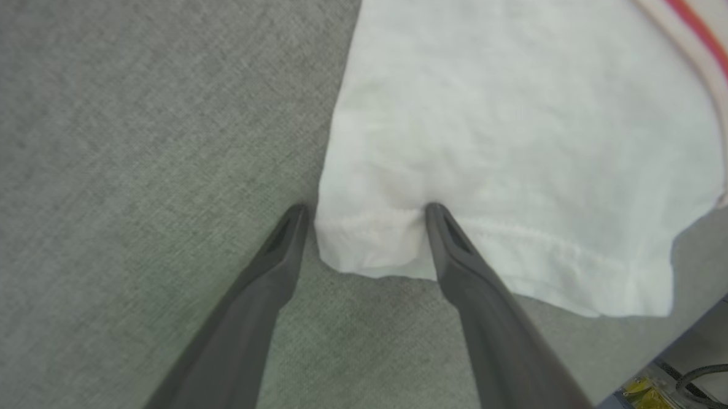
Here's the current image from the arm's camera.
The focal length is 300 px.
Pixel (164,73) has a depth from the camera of 74 mm.
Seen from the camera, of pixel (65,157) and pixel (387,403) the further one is pixel (387,403).
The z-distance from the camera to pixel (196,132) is 78 mm.
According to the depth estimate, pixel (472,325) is 73 mm from the camera.
